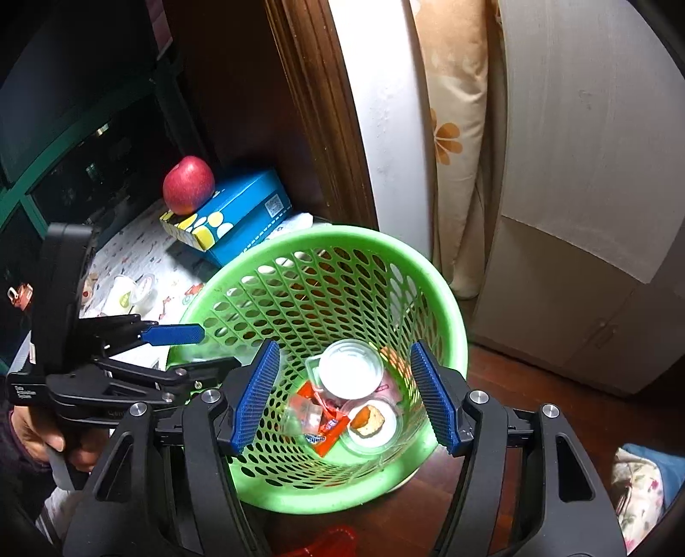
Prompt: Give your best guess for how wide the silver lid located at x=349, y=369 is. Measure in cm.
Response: My estimate is 9.3 cm.

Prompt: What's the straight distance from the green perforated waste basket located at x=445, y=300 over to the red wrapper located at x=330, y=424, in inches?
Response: Approximately 10.0 in.

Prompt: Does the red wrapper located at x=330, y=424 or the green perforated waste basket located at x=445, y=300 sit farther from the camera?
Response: The red wrapper is more distant.

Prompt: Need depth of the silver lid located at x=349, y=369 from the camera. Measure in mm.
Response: 378 mm.

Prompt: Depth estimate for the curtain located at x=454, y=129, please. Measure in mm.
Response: 436 mm from the camera.

